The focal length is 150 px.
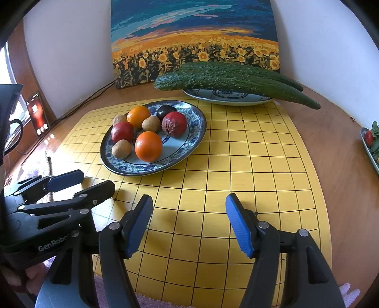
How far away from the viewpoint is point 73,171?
14.4cm

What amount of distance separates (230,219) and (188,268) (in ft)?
0.17

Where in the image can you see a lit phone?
[38,116]

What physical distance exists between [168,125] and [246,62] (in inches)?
12.45

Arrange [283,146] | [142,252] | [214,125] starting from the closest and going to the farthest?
[142,252] → [283,146] → [214,125]

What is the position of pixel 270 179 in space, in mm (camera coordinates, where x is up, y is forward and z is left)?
(-21, 135, -83)

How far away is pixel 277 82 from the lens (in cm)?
16.9

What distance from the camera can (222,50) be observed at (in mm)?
301

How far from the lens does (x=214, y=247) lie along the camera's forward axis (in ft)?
0.34

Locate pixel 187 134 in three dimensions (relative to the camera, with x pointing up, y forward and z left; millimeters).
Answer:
(32, 185, 3)

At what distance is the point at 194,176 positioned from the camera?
0.492ft

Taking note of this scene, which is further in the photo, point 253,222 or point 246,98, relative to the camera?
point 246,98

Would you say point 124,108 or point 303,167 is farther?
point 124,108

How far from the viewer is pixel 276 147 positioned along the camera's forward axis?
0.16 meters

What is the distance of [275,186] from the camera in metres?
0.13

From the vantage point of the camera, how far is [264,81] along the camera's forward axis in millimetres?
173

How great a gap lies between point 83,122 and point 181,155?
0.29 metres

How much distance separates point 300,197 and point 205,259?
0.365 feet

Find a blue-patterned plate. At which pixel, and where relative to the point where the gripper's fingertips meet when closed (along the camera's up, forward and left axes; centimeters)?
(133, 169), offset (2.4, 2.4, 6.5)
